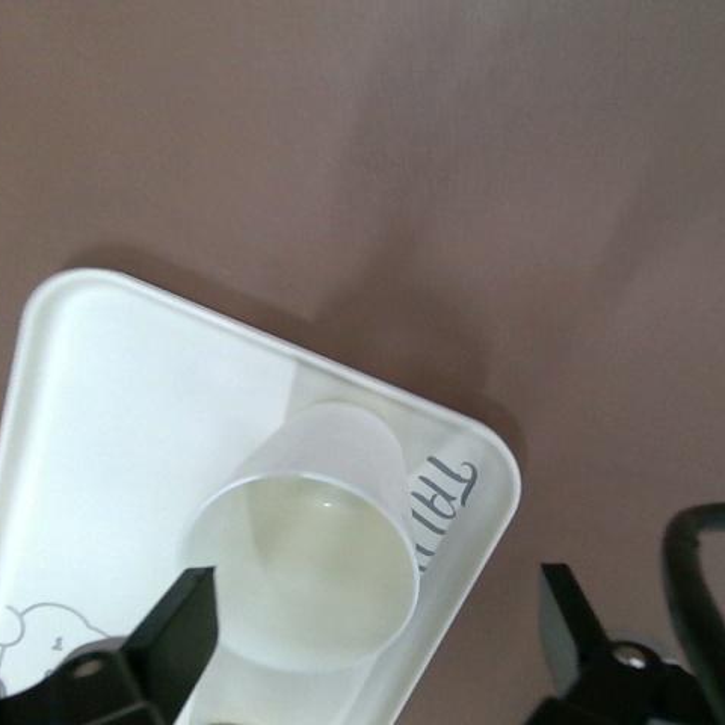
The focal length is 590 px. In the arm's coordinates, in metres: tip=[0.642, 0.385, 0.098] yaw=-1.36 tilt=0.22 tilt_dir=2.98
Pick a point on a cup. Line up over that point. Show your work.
Cup: pixel (310, 612)
Where the gripper would land: (395, 483)
Offset right in the picture ≈ -0.027 m
Offset up in the picture ≈ -0.036 m
Picture right, in the arm's axes = (cos(yaw), sin(yaw)) = (cos(-1.36), sin(-1.36)) = (0.209, -0.978)
Picture up, in the arm's axes = (-sin(yaw), cos(yaw)) = (0.978, 0.209)
Move = offset right × picture right + offset up × picture up = -0.027 × (0.209, -0.978) + (-0.036) × (0.978, 0.209) = (-0.041, 0.019) m
Goal = tip + move = (0.642, 0.385) + (-0.041, 0.019) = (0.601, 0.404) m
Distance to move = √((-0.041)² + 0.019²) = 0.045 m
Lined up before moving (within 0.02 m)? 0.045 ≥ 0.02, so no
